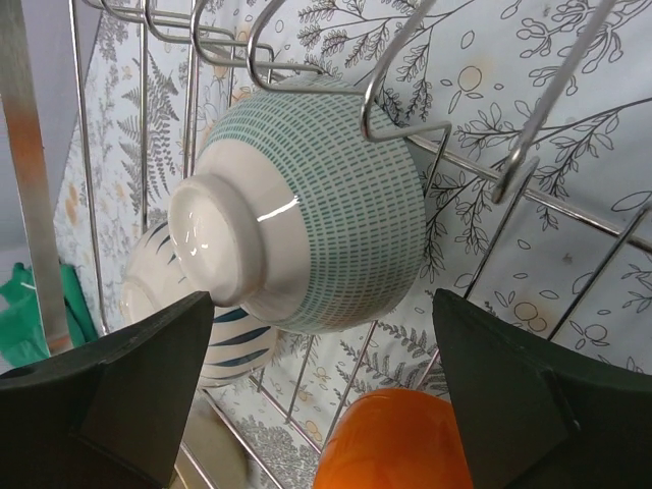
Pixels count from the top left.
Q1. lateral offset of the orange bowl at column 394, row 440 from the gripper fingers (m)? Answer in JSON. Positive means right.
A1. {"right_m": 0.029}

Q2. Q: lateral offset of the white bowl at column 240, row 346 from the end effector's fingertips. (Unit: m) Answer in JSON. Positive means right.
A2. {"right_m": -0.042}

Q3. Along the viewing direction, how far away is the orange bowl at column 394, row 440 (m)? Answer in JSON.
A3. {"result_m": 0.157}

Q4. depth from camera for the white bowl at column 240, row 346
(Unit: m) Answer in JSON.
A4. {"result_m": 0.203}

